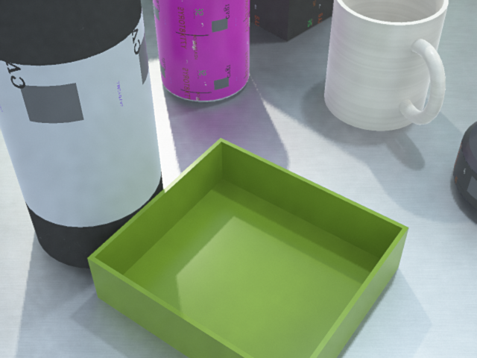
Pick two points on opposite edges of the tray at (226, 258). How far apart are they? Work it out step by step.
Real span ≈ 14.7 cm
Opposite edges: (136, 215), (361, 322)
Apparent span = √((361 - 136)² + (322 - 215)²) = 249 px
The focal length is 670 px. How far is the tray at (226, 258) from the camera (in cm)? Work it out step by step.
Distance from the camera = focal length × real span / apparent span = 670 × 14.7 / 249 = 39.6 cm
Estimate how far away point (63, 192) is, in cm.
37.8
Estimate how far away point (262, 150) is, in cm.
50.4
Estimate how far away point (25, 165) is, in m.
0.373
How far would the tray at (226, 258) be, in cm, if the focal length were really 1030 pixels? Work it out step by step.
Distance from the camera = focal length × real span / apparent span = 1030 × 14.7 / 249 = 60.8 cm
